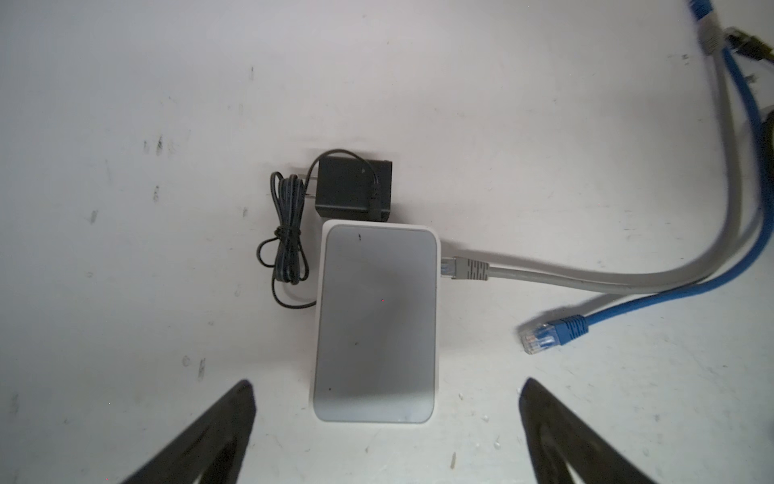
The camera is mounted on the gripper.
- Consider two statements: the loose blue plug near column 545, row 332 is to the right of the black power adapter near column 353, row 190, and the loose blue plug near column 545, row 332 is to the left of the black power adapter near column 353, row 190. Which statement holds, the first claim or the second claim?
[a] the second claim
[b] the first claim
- b
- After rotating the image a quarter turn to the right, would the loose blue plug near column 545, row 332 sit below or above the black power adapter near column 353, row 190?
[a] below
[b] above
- a
